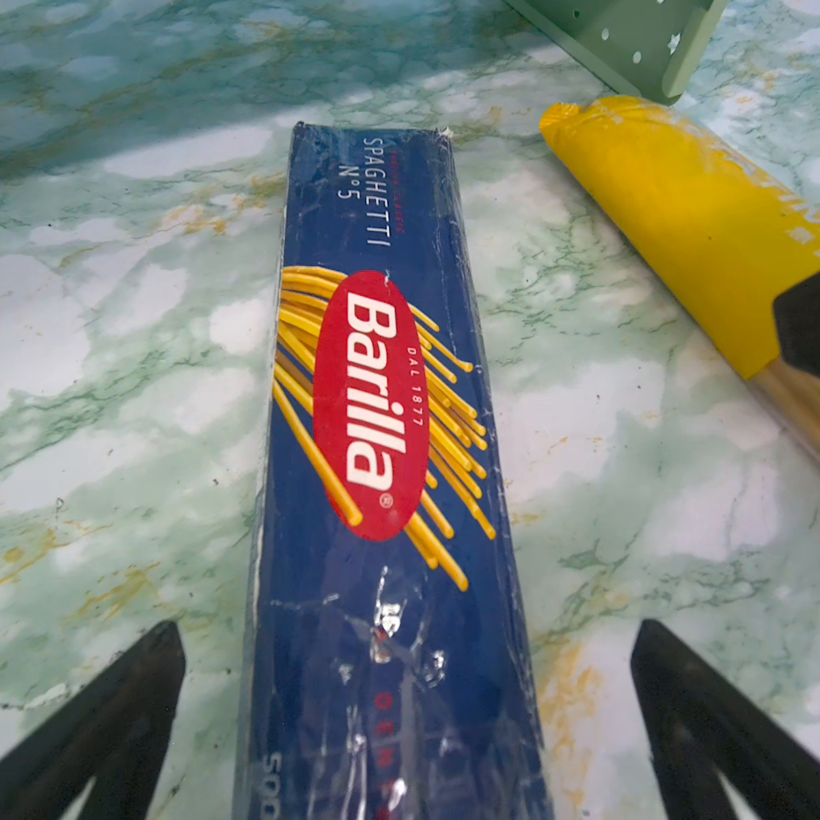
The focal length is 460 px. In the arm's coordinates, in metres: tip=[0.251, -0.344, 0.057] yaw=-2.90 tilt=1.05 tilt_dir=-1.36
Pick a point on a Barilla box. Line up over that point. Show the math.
Barilla box: at (392, 724)
Where the gripper would land: (400, 647)
Gap right in the picture: about -0.002 m
Gap up in the picture: about -0.013 m
Picture right, in the arm's axes = (cos(yaw), sin(yaw)) = (cos(-2.90), sin(-2.90)) = (-0.971, -0.239)
Picture up, in the arm's axes = (-sin(yaw), cos(yaw)) = (0.239, -0.971)
Move = gap right * picture right + gap up * picture up = -0.002 * (-0.971, -0.239) + (-0.013) * (0.239, -0.971) = (-0.001, 0.013) m
New position = tip + move = (0.251, -0.344) + (-0.001, 0.013) = (0.250, -0.331) m
Length of the move = sqrt((-0.001)^2 + 0.013^2) = 0.013 m
Lined up before moving (within 0.02 m)? 0.013 < 0.02, so yes
